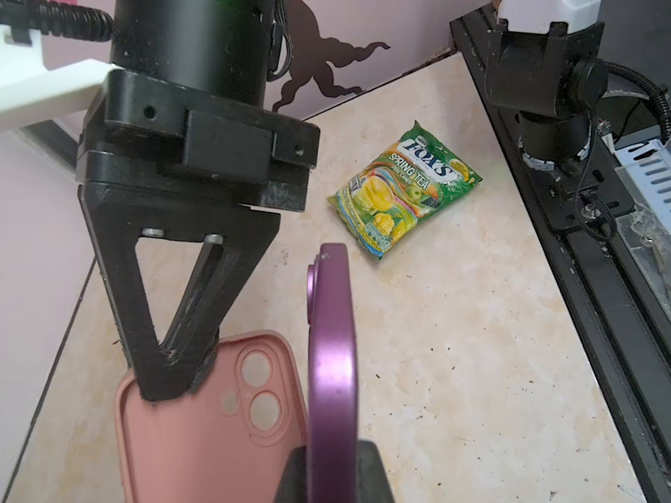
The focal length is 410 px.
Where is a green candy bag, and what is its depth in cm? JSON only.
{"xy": [415, 176], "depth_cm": 47.5}
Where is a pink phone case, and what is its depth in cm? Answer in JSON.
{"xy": [205, 449], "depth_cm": 15.6}
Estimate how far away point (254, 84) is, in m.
0.15
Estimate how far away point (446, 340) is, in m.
0.39
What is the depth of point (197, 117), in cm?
11.2
